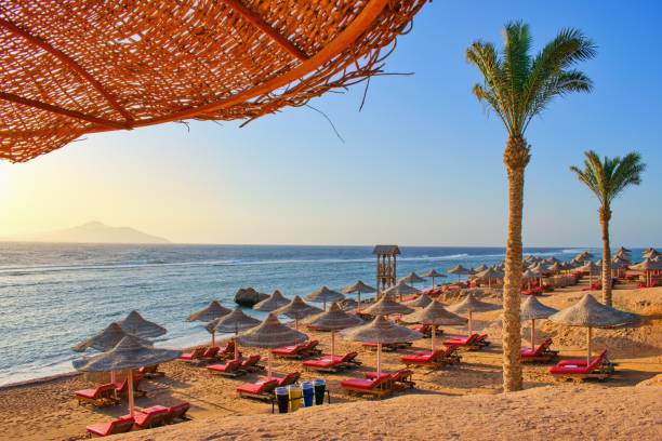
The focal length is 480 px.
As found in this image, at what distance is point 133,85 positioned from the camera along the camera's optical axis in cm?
210

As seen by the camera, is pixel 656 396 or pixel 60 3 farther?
pixel 656 396

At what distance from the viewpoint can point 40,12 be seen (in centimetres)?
185

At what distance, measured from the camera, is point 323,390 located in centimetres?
1088

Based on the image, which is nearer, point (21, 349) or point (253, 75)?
point (253, 75)

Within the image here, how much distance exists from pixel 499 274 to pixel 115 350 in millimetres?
27429

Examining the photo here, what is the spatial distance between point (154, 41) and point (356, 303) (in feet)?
101

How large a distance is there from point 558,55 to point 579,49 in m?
0.47

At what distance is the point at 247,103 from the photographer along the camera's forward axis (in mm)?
2092

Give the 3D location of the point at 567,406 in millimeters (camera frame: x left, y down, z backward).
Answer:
(-3313, 2615, -6727)

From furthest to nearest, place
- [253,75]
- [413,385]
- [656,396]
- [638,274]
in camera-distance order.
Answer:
[638,274], [413,385], [656,396], [253,75]

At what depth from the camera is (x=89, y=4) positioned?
179 centimetres

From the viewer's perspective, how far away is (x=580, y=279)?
3928 cm

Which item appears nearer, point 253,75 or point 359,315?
point 253,75

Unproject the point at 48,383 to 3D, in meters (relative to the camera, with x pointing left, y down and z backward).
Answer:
(9.48, 5.45, -16.08)

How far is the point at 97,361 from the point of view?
11.0m

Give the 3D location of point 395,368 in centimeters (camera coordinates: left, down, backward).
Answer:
(-214, 491, -1597)

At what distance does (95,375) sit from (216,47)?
1616 centimetres

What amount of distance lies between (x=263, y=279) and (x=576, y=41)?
5543 cm

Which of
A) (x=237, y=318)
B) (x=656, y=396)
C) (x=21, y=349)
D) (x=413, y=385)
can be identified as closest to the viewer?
(x=656, y=396)

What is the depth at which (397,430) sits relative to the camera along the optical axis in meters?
5.72

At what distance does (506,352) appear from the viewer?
10.8m

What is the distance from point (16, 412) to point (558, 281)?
1336 inches
